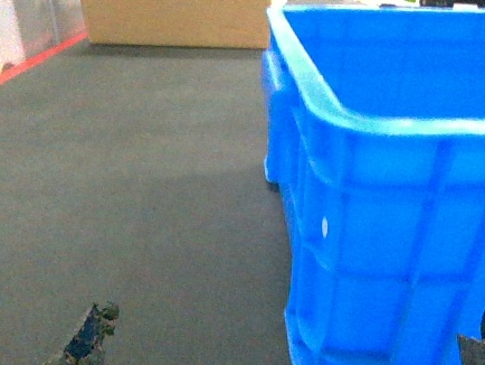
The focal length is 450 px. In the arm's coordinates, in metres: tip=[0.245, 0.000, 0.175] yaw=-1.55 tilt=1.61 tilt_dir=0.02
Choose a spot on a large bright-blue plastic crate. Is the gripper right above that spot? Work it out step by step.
Large bright-blue plastic crate: at (435, 160)
Where the gripper would land: below the picture
Offset right in the picture ≈ 0.062 m
Offset up in the picture ≈ 0.088 m
Picture right, in the arm's axes = (cos(yaw), sin(yaw)) = (cos(-1.55), sin(-1.55)) = (0.021, -1.000)
Picture up, in the arm's axes = (-sin(yaw), cos(yaw)) = (1.000, 0.021)
Move = offset right × picture right + offset up × picture up = 0.062 × (0.021, -1.000) + 0.088 × (1.000, 0.021) = (0.089, -0.060) m
New position = tip + move = (0.245, 0.000) + (0.089, -0.060) = (0.334, -0.060) m
Length of the move = √(0.089² + (-0.060)²) = 0.107 m
Lined up (within 0.02 m)? 0.107 ≥ 0.02, so no
